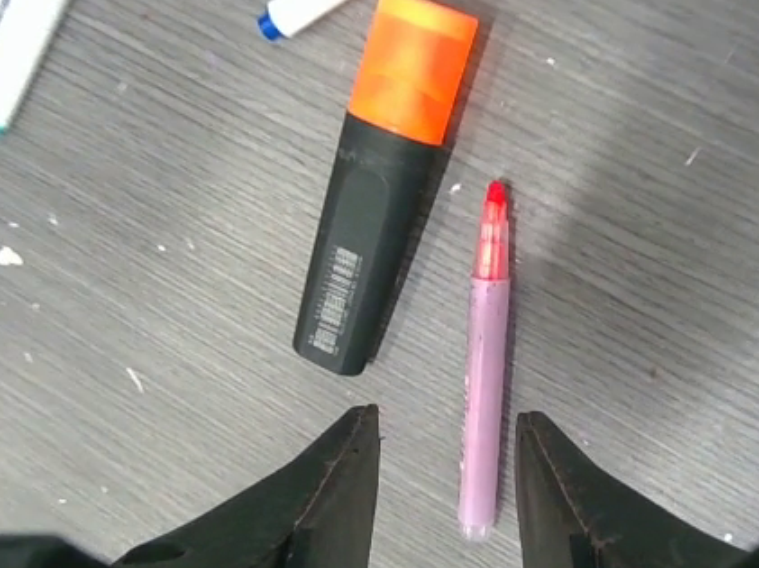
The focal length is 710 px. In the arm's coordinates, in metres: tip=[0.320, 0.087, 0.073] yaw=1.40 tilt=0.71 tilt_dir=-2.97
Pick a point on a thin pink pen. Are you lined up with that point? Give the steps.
Thin pink pen: at (487, 377)
Going straight down, the gripper lands at: (500, 366)
Gap right in the picture ≈ -0.004 m
Gap up in the picture ≈ -0.003 m
Picture right, in the arm's axes = (cos(yaw), sin(yaw)) = (cos(1.40), sin(1.40)) = (0.170, 0.985)
Picture up, in the arm's axes = (-sin(yaw), cos(yaw)) = (-0.985, 0.170)
Move = gap right * picture right + gap up * picture up = -0.004 * (0.170, 0.985) + (-0.003) * (-0.985, 0.170) = (0.002, -0.004) m
New position = tip + move = (0.320, 0.087) + (0.002, -0.004) = (0.322, 0.083) m
Length of the move = sqrt(0.002^2 + (-0.004)^2) = 0.004 m
Lined up (within 0.02 m)? 0.004 < 0.02, so yes
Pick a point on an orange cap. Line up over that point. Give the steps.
Orange cap: at (417, 62)
Going straight down, the gripper lands at: (500, 366)
Gap right in the picture ≈ -0.019 m
Gap up in the picture ≈ 0.080 m
Picture right, in the arm's axes = (cos(yaw), sin(yaw)) = (cos(1.40), sin(1.40)) = (0.170, 0.985)
Picture up, in the arm's axes = (-sin(yaw), cos(yaw)) = (-0.985, 0.170)
Move = gap right * picture right + gap up * picture up = -0.019 * (0.170, 0.985) + 0.080 * (-0.985, 0.170) = (-0.082, -0.005) m
New position = tip + move = (0.320, 0.087) + (-0.082, -0.005) = (0.238, 0.082) m
Length of the move = sqrt((-0.082)^2 + (-0.005)^2) = 0.082 m
Lined up to begin with (within 0.02 m)? 0.082 >= 0.02, so no
